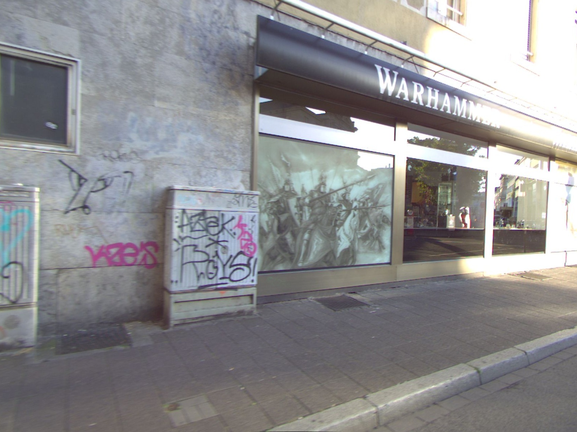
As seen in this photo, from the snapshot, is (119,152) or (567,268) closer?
(119,152)

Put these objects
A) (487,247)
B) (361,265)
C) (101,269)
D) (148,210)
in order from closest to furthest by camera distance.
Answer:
(101,269), (148,210), (361,265), (487,247)

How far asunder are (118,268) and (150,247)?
16.3 inches

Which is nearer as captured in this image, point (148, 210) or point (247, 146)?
point (148, 210)

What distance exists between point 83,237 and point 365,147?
4.36 meters

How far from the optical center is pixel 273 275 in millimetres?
5303

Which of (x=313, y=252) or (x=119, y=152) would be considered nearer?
(x=119, y=152)

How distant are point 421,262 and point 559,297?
2428mm

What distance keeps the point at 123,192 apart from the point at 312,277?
3058mm

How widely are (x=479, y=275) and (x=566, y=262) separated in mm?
4911

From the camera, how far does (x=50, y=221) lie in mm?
3854

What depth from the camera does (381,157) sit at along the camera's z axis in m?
6.42

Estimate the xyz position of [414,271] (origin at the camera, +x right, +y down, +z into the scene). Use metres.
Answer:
(2.50, 1.06, 6.98)

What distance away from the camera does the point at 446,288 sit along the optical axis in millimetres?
6505

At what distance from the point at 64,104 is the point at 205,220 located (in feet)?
6.23

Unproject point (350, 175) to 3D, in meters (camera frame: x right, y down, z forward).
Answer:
(1.06, -0.67, 6.04)

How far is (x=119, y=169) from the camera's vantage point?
13.7 feet

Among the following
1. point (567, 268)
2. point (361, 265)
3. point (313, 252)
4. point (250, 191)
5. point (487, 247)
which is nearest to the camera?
point (250, 191)

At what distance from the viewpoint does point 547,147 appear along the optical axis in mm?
9223

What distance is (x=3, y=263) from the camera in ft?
11.0

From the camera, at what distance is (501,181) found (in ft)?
54.7

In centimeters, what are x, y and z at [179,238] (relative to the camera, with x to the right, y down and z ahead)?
(-128, 25, 419)

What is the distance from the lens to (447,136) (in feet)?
26.4
